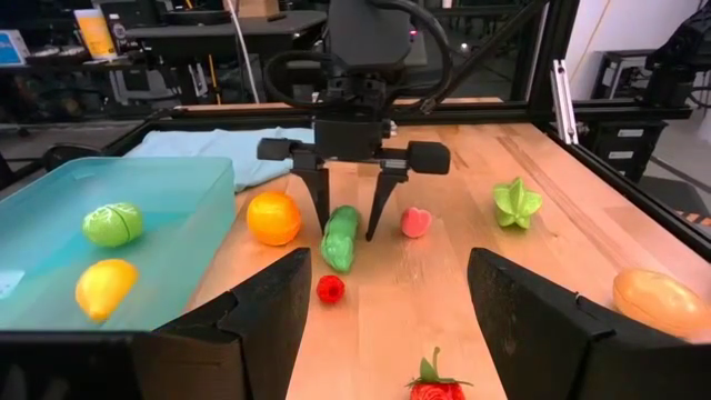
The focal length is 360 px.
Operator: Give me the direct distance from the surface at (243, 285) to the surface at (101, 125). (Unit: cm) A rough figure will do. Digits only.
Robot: 385
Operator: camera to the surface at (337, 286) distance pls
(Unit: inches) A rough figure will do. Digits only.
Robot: 12
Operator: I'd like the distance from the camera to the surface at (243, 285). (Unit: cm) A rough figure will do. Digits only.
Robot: 8
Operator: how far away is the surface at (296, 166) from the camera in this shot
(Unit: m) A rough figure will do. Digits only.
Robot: 0.35
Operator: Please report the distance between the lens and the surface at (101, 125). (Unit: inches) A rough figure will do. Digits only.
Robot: 123
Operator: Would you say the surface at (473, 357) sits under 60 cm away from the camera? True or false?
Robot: true
